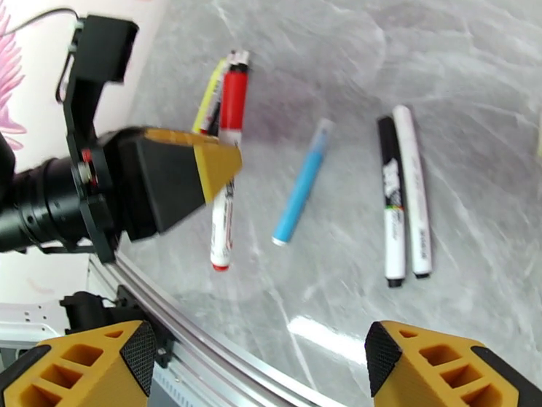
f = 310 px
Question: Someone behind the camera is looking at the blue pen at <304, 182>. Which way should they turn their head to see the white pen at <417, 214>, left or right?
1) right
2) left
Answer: 1

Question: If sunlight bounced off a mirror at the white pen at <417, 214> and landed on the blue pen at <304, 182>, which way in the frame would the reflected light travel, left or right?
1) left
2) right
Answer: 1

